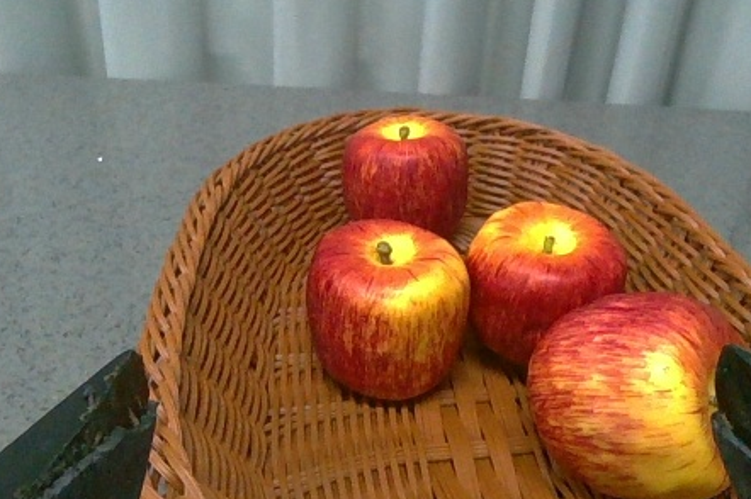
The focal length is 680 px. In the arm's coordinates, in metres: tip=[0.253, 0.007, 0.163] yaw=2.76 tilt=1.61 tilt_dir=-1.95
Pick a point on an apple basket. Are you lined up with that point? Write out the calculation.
Apple basket: pixel (299, 494)
Going straight down, the gripper lands: below the picture
Offset right in the picture ≈ -0.024 m
Offset up in the picture ≈ 0.090 m
Picture right, in the arm's axes = (cos(yaw), sin(yaw)) = (cos(2.76), sin(2.76)) = (-0.928, 0.372)
Picture up, in the arm's axes = (-sin(yaw), cos(yaw)) = (-0.372, -0.928)
Move = offset right × picture right + offset up × picture up = -0.024 × (-0.928, 0.372) + 0.090 × (-0.372, -0.928) = (-0.011, -0.092) m
Goal = tip + move = (0.253, 0.007) + (-0.011, -0.092) = (0.242, -0.085) m
Length of the move = √((-0.011)² + (-0.092)²) = 0.093 m
Lined up (within 0.02 m)? 0.093 ≥ 0.02, so no
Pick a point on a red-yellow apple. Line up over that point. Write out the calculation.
Red-yellow apple: pixel (621, 370)
Going straight down, the gripper lands: below the picture
Offset right in the picture ≈ 0.079 m
Offset up in the picture ≈ 0.089 m
Picture right, in the arm's axes = (cos(yaw), sin(yaw)) = (cos(2.76), sin(2.76)) = (-0.928, 0.372)
Picture up, in the arm's axes = (-sin(yaw), cos(yaw)) = (-0.372, -0.928)
Move = offset right × picture right + offset up × picture up = 0.079 × (-0.928, 0.372) + 0.089 × (-0.372, -0.928) = (-0.106, -0.053) m
Goal = tip + move = (0.253, 0.007) + (-0.106, -0.053) = (0.147, -0.046) m
Length of the move = √((-0.106)² + (-0.053)²) = 0.119 m
Lined up before moving (within 0.02 m)? 0.119 ≥ 0.02, so no
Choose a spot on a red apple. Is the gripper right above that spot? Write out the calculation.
Red apple: pixel (386, 282)
Going straight down, the gripper lands: below the picture
Offset right in the picture ≈ 0.005 m
Offset up in the picture ≈ 0.140 m
Picture right, in the arm's axes = (cos(yaw), sin(yaw)) = (cos(2.76), sin(2.76)) = (-0.928, 0.372)
Picture up, in the arm's axes = (-sin(yaw), cos(yaw)) = (-0.372, -0.928)
Move = offset right × picture right + offset up × picture up = 0.005 × (-0.928, 0.372) + 0.140 × (-0.372, -0.928) = (-0.057, -0.128) m
Goal = tip + move = (0.253, 0.007) + (-0.057, -0.128) = (0.196, -0.121) m
Length of the move = √((-0.057)² + (-0.128)²) = 0.140 m
Lined up (within 0.02 m)? 0.140 ≥ 0.02, so no
